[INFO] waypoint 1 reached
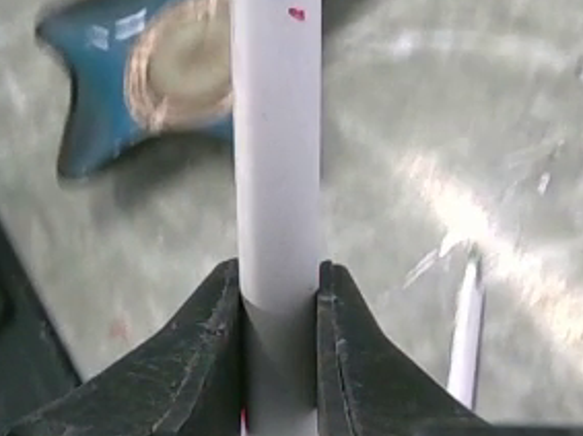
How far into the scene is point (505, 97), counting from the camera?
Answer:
42.7 centimetres from the camera.
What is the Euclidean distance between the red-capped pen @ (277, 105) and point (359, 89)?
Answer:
Around 36.7 centimetres.
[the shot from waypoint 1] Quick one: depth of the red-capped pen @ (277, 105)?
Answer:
The red-capped pen @ (277, 105) sits about 10.6 centimetres away.
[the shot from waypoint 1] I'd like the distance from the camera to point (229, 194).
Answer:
47.2 centimetres from the camera.
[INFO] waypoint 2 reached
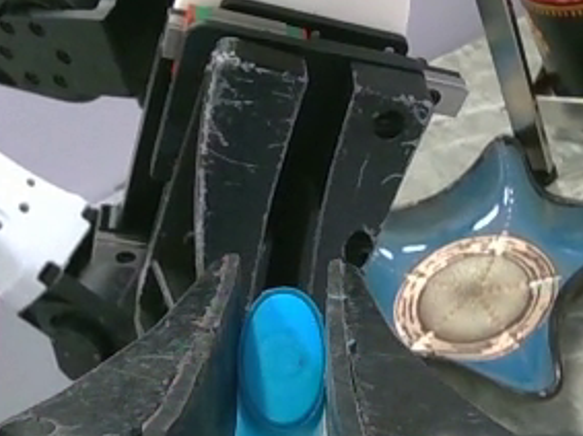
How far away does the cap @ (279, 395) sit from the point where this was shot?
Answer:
It's roughly 12.9 centimetres from the lens.
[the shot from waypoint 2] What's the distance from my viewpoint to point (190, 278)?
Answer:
It's 22.1 centimetres away.
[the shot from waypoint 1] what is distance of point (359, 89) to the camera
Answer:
46.6 centimetres, roughly.
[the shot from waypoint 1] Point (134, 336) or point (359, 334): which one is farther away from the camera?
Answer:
Point (134, 336) is further away.
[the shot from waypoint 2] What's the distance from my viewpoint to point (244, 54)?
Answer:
It's about 18.2 centimetres away.
